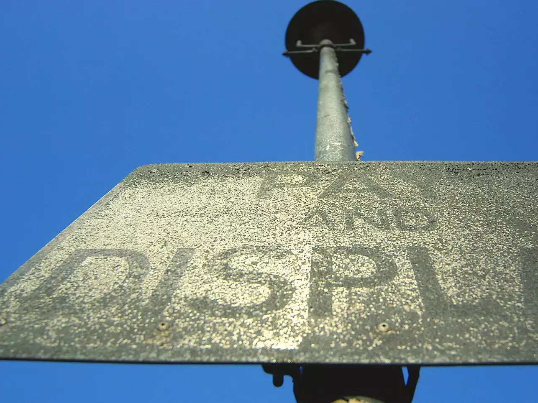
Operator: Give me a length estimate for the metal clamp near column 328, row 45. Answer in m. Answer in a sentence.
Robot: Physically, the metal clamp near column 328, row 45 is about 0.47 meters in length.
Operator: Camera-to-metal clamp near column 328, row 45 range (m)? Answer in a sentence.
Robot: Seen from the camera, the metal clamp near column 328, row 45 lies at a depth of 2.48 meters.
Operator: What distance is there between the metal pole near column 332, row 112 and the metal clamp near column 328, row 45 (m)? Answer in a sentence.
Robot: distance from the metal pole near column 332, row 112 to the metal clamp near column 328, row 45 is roughly 1.04 meters
